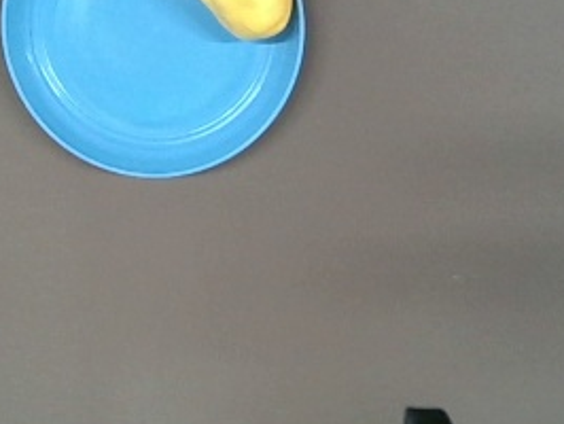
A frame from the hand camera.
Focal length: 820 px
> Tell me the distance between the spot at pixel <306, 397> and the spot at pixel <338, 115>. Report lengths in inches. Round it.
9 in
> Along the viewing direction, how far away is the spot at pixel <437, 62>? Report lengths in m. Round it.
0.56 m
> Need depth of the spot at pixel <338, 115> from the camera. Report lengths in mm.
570 mm
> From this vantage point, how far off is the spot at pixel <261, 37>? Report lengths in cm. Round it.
52 cm
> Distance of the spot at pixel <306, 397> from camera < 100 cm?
yes
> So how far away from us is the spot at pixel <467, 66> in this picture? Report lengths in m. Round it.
0.56 m
